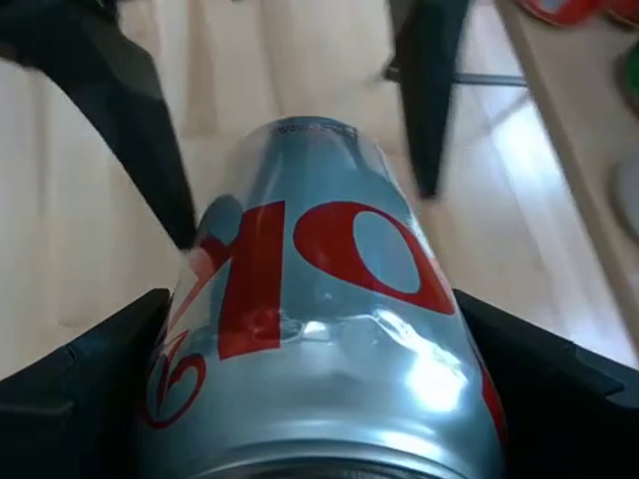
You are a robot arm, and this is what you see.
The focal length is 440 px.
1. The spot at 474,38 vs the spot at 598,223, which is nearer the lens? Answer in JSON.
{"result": "spot at 598,223"}
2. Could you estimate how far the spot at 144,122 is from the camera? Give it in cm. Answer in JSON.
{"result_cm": 12.6}
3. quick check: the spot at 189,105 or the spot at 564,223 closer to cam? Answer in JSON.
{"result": "spot at 189,105"}
